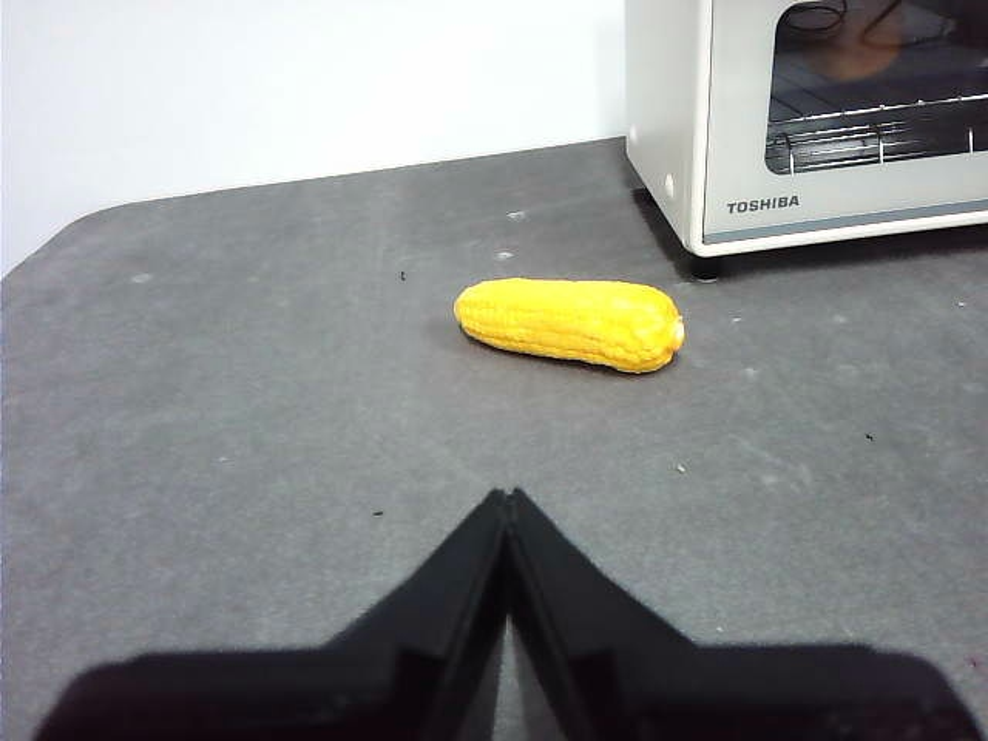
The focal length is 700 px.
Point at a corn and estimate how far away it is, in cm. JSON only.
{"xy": [568, 324], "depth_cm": 36.7}
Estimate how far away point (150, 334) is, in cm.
48.3
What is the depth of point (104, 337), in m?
0.487
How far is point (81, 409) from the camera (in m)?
0.410
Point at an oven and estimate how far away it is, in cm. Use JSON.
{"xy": [832, 118], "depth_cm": 37.8}
